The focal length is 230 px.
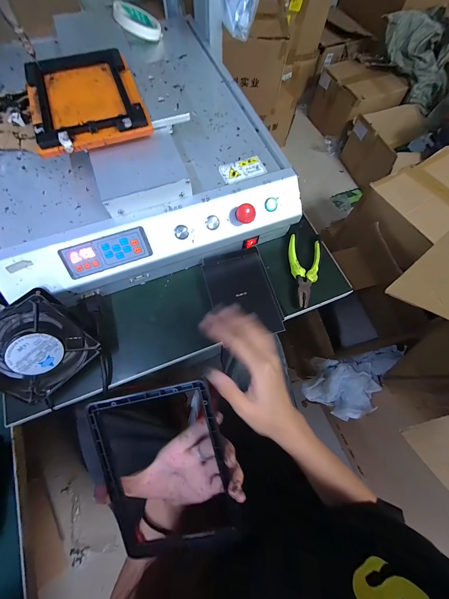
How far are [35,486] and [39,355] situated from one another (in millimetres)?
784

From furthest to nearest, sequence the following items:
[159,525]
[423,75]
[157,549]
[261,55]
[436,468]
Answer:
1. [423,75]
2. [261,55]
3. [436,468]
4. [159,525]
5. [157,549]

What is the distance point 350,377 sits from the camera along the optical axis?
53.2 cm

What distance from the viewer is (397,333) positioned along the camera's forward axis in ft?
2.577

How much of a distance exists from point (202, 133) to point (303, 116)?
181.4 cm

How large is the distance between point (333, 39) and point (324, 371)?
219.3 cm

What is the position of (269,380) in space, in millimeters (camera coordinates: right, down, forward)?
(47, 85, 241)

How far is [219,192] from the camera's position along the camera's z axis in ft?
1.133

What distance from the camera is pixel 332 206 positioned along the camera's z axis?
1.455 meters

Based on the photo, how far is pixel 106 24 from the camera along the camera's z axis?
0.435 meters

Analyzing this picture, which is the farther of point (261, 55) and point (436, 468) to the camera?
point (261, 55)

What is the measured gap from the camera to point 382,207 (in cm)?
78.3

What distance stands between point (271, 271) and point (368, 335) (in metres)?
0.643

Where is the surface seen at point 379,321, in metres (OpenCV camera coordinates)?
(0.567, 0.082, 0.836)

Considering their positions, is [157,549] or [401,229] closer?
[157,549]

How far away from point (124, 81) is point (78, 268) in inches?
11.59

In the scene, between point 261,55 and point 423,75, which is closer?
point 261,55

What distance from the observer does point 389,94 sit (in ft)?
4.590

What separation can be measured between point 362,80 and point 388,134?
349 mm

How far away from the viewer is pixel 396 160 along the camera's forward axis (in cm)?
125.6

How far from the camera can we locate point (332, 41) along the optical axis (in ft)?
5.032

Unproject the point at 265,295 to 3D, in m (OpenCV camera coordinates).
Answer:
(0.069, -0.008, 0.387)

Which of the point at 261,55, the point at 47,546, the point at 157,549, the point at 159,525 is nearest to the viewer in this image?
the point at 157,549
